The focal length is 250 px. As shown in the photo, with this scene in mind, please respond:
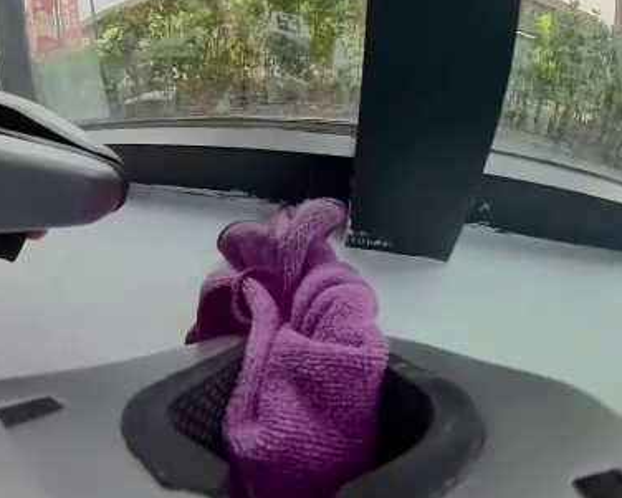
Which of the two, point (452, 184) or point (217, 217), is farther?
point (217, 217)

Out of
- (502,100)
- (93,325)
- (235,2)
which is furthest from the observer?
(235,2)

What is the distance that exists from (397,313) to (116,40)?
463 millimetres

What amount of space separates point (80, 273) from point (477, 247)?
1.020ft

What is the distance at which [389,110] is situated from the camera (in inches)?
4.57

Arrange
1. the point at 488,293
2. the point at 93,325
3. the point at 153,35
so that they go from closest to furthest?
the point at 93,325 < the point at 488,293 < the point at 153,35

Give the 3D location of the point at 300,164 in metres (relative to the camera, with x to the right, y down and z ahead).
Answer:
(-0.009, -0.069, 0.197)

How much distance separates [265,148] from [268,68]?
0.111 m

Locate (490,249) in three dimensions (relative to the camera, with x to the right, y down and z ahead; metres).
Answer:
(0.146, 0.005, 0.182)

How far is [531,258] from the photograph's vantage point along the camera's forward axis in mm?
172

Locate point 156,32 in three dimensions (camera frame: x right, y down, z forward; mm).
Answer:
(-198, -262, 210)

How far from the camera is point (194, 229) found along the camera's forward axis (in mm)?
195

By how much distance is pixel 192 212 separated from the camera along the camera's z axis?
211 mm

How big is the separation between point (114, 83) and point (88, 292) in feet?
1.081

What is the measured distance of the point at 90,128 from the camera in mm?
277

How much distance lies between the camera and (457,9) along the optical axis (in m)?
0.074

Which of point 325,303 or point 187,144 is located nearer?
point 325,303

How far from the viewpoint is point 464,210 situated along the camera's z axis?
0.144 meters

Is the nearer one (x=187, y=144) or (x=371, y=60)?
(x=371, y=60)

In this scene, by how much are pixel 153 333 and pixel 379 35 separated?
7.85 inches

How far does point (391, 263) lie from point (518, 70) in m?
0.221

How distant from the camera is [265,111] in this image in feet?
0.834

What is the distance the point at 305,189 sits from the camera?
210 mm
